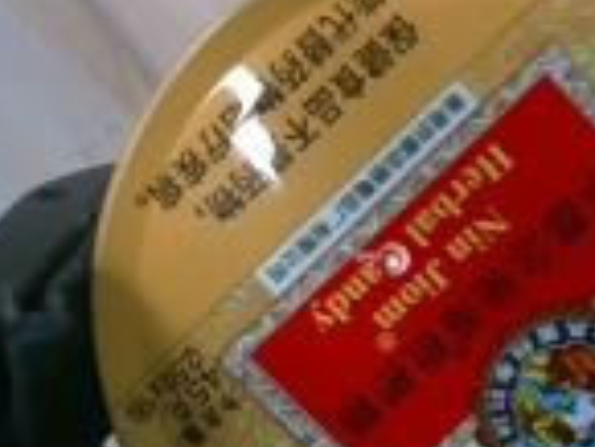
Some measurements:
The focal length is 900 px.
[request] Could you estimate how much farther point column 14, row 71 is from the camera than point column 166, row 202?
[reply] about 18.9 cm
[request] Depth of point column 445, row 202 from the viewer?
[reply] about 7.2 cm
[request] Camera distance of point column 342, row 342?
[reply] about 7.4 cm
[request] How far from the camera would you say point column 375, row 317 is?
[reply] about 7.3 cm
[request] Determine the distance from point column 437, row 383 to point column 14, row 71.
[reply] about 21.9 cm
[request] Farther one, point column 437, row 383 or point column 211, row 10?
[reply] point column 211, row 10
